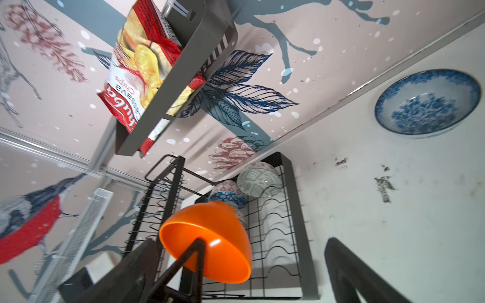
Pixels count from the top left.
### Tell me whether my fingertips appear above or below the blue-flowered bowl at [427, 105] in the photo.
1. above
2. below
2. below

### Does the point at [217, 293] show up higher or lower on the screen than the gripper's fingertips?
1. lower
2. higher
1. lower

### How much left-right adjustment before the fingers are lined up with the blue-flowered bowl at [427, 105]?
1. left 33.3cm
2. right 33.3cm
2. right 33.3cm

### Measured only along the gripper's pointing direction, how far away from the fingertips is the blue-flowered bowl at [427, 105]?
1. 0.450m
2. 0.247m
2. 0.247m

